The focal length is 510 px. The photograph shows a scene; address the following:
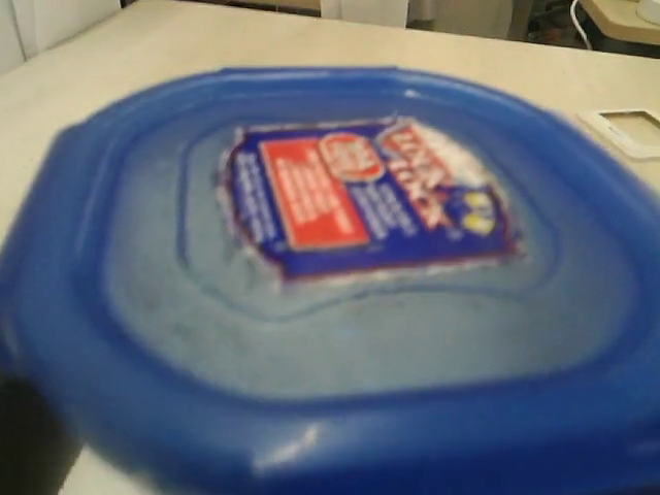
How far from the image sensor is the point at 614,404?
0.294 feet

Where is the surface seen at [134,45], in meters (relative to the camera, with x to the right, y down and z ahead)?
(-0.202, -0.187, 0.535)

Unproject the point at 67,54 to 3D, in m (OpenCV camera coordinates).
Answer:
(-0.257, -0.168, 0.507)

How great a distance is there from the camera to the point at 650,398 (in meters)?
0.082

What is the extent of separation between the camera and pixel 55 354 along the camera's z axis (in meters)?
0.094

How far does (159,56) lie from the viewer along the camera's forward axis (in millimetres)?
519

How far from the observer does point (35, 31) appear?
491 mm

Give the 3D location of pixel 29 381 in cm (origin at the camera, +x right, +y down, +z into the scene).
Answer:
(-5.0, 2.6, 8.6)

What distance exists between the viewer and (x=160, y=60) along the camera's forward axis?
51.2 centimetres

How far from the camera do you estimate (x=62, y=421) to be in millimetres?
98

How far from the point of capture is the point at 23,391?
85 millimetres

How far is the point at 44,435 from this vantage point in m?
0.092
